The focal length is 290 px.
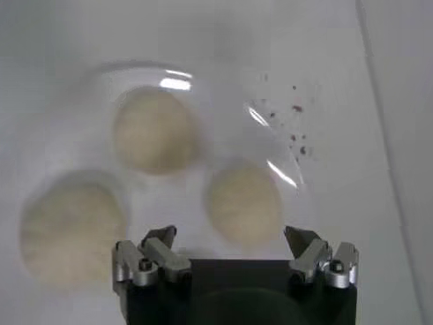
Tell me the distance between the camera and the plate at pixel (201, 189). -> 308mm
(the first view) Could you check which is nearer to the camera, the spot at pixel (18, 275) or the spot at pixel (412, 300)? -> The spot at pixel (18, 275)
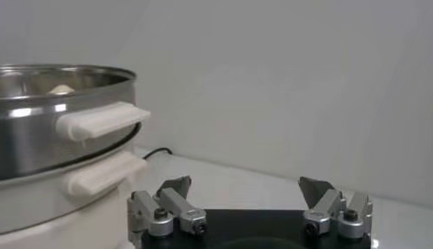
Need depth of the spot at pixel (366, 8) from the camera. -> 451mm
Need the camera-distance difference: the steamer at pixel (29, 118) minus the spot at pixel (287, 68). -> -272mm
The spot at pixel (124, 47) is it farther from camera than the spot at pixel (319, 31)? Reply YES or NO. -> YES
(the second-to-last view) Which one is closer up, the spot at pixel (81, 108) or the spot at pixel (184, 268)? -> The spot at pixel (184, 268)
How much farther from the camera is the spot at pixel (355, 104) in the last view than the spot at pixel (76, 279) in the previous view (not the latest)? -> 243mm
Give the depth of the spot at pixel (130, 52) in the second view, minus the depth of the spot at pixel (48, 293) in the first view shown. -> 436mm
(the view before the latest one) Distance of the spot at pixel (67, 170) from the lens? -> 264mm
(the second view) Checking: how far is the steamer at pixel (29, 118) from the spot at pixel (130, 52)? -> 453mm
